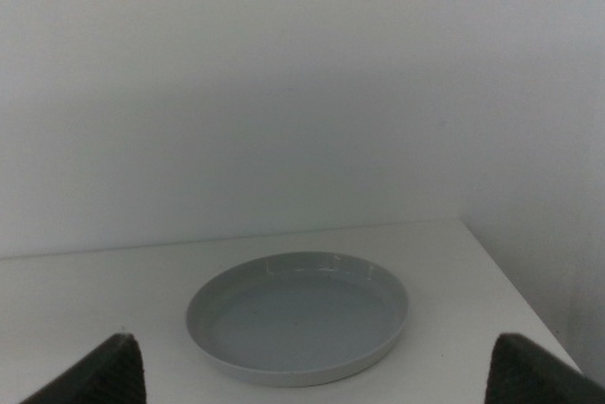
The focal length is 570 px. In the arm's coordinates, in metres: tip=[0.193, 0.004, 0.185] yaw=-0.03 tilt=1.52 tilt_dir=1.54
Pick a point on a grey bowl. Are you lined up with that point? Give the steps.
Grey bowl: at (294, 319)
Spot straight below the gripper: below the picture
Offset right in the picture: about -0.009 m
Offset up in the picture: about 0.318 m
Picture right, in the arm's axes = (cos(yaw), sin(yaw)) = (cos(-0.03), sin(-0.03)) = (1.000, -0.030)
Picture up, in the arm's axes = (-sin(yaw), cos(yaw)) = (0.030, 1.000)
Move = offset right * picture right + offset up * picture up = -0.009 * (1.000, -0.030) + 0.318 * (0.030, 1.000) = (0.001, 0.318) m
Goal = tip + move = (0.193, 0.004) + (0.001, 0.318) = (0.194, 0.322) m
Distance to move = sqrt(0.001^2 + 0.318^2) = 0.318 m
Lined up (within 0.02 m)? 0.318 >= 0.02, so no
